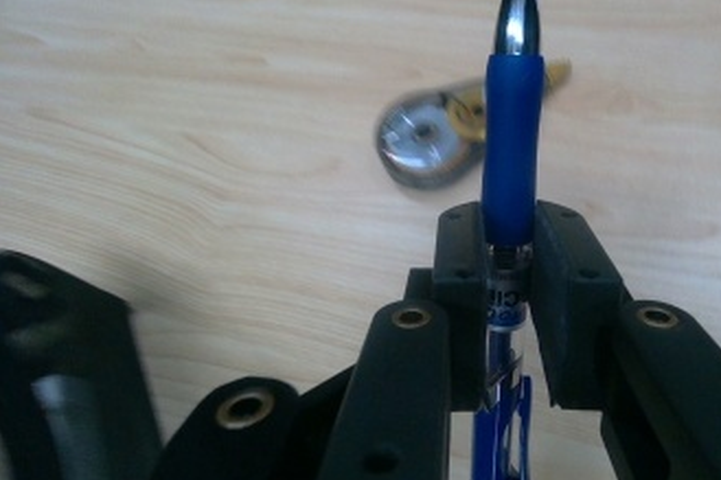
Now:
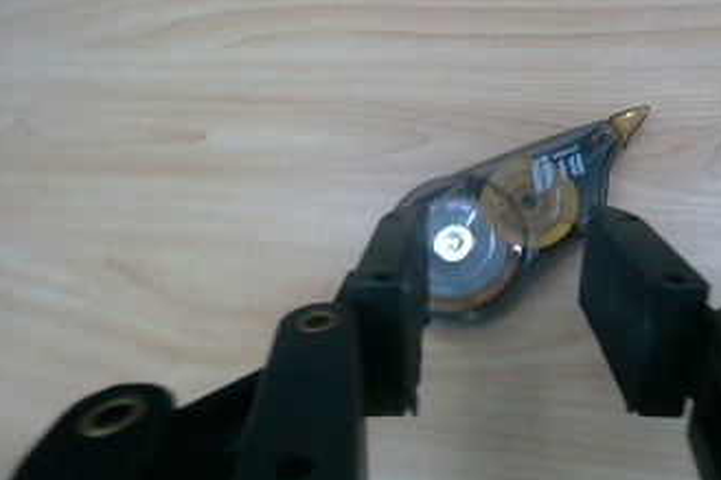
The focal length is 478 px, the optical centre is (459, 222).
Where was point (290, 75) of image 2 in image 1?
[332, 26]
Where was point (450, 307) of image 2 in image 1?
[416, 173]
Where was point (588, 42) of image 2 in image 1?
[544, 22]
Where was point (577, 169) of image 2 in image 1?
hidden
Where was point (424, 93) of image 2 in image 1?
[424, 45]
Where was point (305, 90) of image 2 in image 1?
[341, 37]
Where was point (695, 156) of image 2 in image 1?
[601, 99]
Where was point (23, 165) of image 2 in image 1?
[131, 70]
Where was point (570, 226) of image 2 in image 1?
hidden
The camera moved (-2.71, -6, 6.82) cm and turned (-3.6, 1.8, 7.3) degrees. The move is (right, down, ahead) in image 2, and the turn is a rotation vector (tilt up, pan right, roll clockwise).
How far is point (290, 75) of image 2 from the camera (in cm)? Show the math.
In image 1: (332, 26)
Lens distortion: small
With the camera's turn undone = (332, 26) rotated by (3.6, -1.8, -7.3) degrees = (285, 7)
Shift in y = 7 − 75 = -68 px
Pixels from centre = 7 − 222 = -215 px
Depth = (focal length × move down − pixels from centre × move ahead) ÷ shift = (478 × (-6) − (-215) × 6.82) ÷ (-68) = (-2868 − (-1466.3)) ÷ (-68) = -1401.7 ÷ (-68) = 20.6 cm
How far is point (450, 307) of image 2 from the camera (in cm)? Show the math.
In image 1: (416, 173)
Lens distortion: small
With the camera's turn undone = (416, 173) rotated by (3.6, -1.8, -7.3) degrees = (393, 149)
Shift in y = 149 − 307 = -158 px
Pixels from centre = 149 − 222 = -73 px
Depth = (focal length × move down − pixels from centre × move ahead) ÷ shift = (478 × (-6) − (-73) × 6.82) ÷ (-158) = (-2868 − (-497.86)) ÷ (-158) = -2370.14 ÷ (-158) = 15.0 cm
